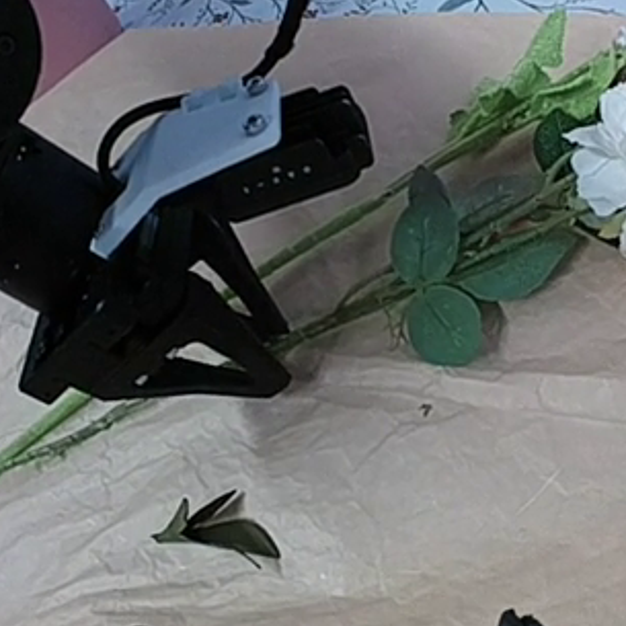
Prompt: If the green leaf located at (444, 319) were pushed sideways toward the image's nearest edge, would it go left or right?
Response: Right.

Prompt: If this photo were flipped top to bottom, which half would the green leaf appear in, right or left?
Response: Right.

